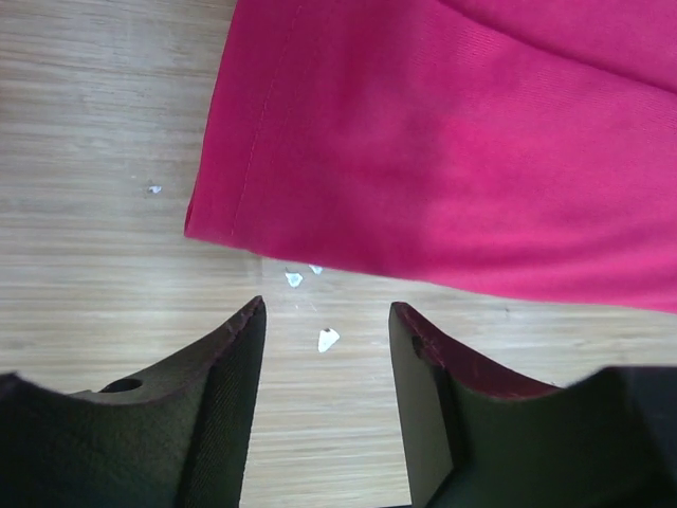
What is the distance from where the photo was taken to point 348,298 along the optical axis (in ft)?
0.569

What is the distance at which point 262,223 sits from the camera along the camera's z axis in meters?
0.141

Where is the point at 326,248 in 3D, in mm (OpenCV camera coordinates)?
(-5, -3, 151)

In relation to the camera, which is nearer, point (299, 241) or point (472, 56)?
point (472, 56)

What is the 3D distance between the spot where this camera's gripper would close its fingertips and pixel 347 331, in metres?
0.041

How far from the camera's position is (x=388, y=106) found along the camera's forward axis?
0.390 feet

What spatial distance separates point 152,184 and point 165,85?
3.2 centimetres

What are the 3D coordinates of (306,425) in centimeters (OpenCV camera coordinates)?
(-1.9, 9.7, 23.7)

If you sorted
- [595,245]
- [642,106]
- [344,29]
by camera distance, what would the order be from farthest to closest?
[595,245], [642,106], [344,29]

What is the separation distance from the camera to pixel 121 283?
0.500ft

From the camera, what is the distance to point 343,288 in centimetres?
16.9

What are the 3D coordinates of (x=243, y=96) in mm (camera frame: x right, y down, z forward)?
(-26, -44, 114)

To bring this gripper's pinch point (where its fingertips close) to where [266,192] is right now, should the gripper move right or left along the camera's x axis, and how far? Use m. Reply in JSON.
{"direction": "left", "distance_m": 0.020}

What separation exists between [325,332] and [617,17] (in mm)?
148

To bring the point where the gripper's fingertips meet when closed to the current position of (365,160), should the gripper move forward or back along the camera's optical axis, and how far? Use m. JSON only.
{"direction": "back", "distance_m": 0.020}

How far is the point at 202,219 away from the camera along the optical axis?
13.7 cm

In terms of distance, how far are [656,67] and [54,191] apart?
0.184m

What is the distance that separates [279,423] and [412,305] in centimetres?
11.1

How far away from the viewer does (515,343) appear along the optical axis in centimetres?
20.9

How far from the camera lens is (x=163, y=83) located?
0.362ft

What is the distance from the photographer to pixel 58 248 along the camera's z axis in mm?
139

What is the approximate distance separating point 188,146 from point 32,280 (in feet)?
0.266

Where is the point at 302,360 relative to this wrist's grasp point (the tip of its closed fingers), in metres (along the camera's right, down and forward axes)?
(-0.014, 0.031, 0.047)

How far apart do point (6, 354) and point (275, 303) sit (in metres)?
0.113

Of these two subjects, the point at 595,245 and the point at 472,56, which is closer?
the point at 472,56

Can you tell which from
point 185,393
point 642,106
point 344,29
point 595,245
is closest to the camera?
point 185,393
